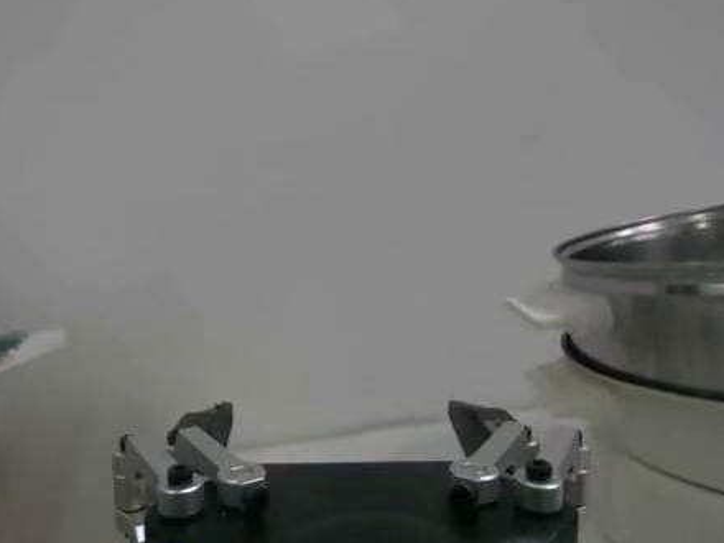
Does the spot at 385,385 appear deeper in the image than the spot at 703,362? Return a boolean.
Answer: True
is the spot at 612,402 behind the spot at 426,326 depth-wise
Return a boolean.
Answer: False
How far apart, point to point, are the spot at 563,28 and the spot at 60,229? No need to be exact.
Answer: 66 centimeters
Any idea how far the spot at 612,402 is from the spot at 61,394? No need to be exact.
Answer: 69 centimeters
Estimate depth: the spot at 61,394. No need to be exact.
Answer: 71 centimeters
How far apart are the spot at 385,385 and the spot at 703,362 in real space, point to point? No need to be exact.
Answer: 44 centimeters
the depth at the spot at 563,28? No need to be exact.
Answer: 63 centimeters
